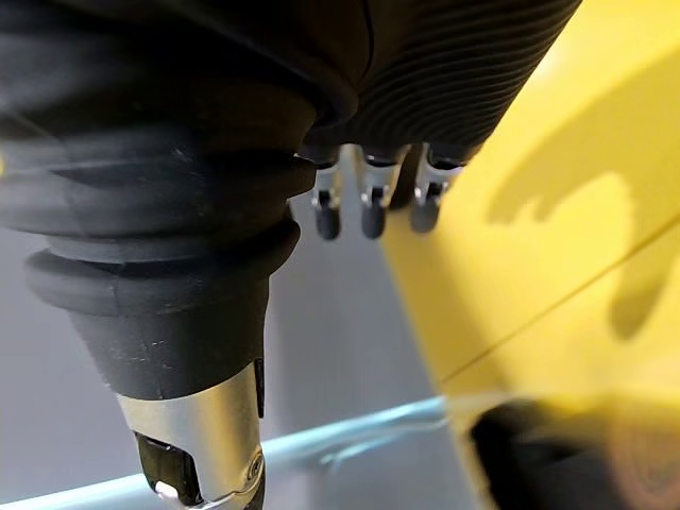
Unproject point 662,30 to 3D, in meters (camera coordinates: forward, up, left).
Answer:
(0.098, 0.077, -0.107)

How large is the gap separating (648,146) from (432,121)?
0.296ft

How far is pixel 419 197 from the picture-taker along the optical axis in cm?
15.3

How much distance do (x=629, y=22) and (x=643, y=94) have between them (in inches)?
0.98

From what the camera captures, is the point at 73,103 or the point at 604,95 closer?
the point at 73,103

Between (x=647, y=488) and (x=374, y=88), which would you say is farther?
(x=647, y=488)

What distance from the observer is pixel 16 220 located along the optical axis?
48 mm

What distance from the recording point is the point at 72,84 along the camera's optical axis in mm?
37

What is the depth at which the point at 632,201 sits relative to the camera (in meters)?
0.12

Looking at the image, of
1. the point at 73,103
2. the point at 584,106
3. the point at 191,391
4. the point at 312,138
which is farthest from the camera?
the point at 584,106

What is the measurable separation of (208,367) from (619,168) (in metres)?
0.16

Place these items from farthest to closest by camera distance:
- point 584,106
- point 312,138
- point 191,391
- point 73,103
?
point 584,106, point 312,138, point 191,391, point 73,103

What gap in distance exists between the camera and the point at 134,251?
51 mm

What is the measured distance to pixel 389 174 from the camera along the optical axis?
149 millimetres

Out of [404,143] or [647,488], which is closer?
[404,143]

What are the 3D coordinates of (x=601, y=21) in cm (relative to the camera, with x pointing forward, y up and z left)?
(11.5, 9.1, -10.0)

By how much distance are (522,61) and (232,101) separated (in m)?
0.06

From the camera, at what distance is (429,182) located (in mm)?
138

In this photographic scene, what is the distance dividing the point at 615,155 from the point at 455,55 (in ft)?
0.35

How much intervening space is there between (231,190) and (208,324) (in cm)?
2.5

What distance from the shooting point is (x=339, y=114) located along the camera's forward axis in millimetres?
64

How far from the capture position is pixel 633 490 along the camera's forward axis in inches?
5.94

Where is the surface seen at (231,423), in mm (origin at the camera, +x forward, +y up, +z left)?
(73, -35, 23)
